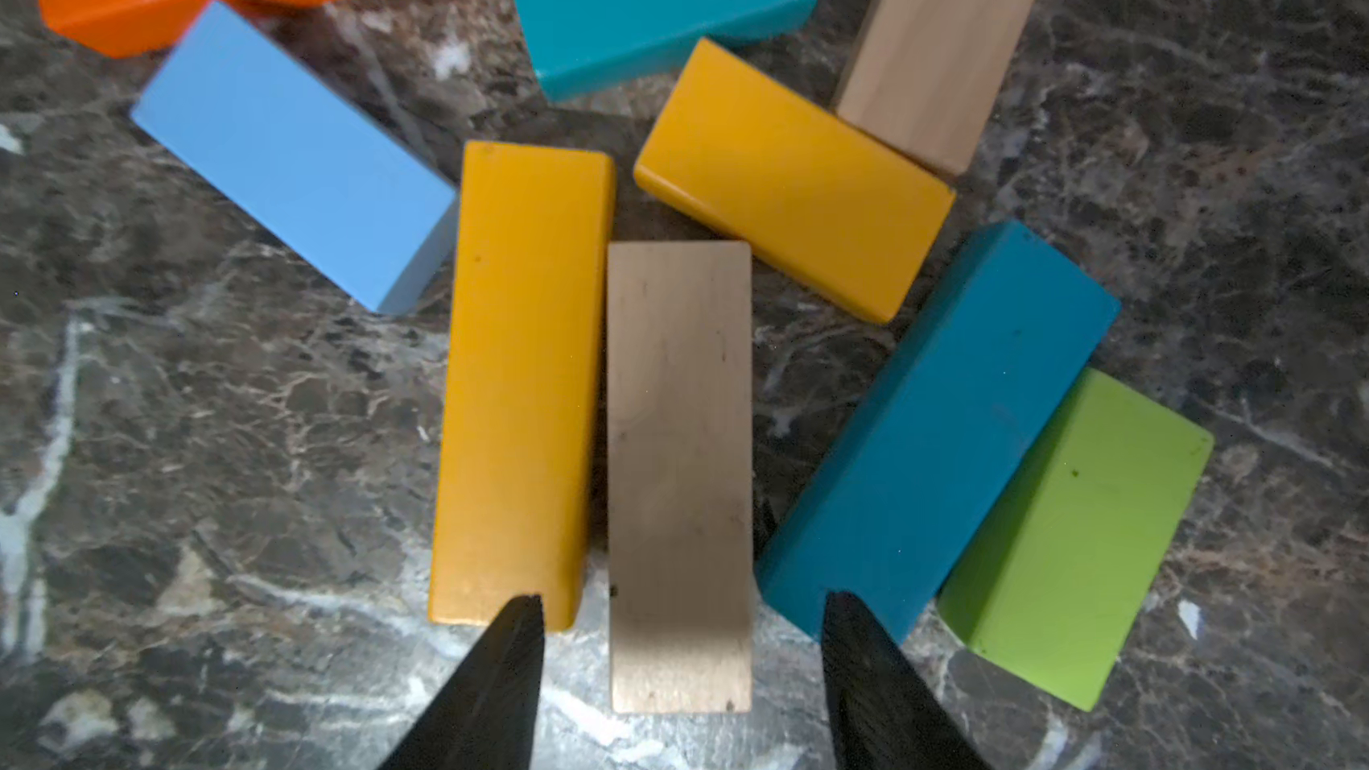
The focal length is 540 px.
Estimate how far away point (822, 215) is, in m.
0.11
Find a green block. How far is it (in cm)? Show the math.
Position in the image: (1049, 581)
Endpoints: (1006, 669), (1151, 401)
Apparent size = √((1151 − 1006)² + (669 − 401)²) = 305 px
True size ≈ 6.0 cm
Distance = focal length × true size / apparent size = 540 × 6.0 / 305 = 10.6 cm
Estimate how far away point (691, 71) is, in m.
0.11
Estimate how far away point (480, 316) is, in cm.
10.8
